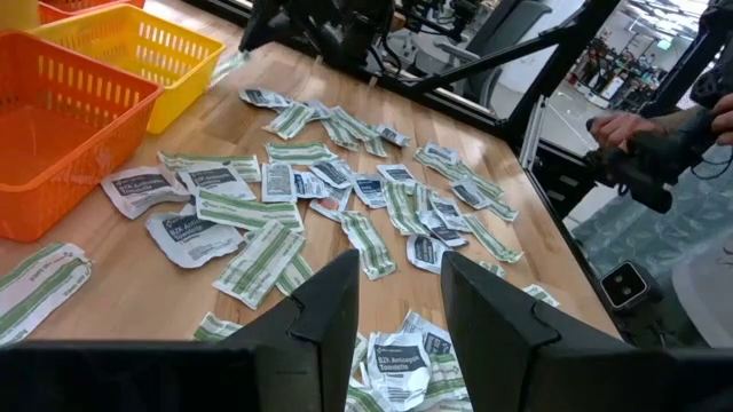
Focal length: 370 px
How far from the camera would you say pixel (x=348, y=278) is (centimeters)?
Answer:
8.5 cm.
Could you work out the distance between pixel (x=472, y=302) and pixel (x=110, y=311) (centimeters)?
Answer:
22.3 cm.
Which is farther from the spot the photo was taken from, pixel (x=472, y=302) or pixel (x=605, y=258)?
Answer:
Pixel (x=605, y=258).
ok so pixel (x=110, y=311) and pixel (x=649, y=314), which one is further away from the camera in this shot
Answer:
Pixel (x=649, y=314).
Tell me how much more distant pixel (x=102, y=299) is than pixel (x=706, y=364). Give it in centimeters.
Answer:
18.4 cm.
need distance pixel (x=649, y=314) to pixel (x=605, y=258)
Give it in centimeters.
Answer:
251.1 cm.
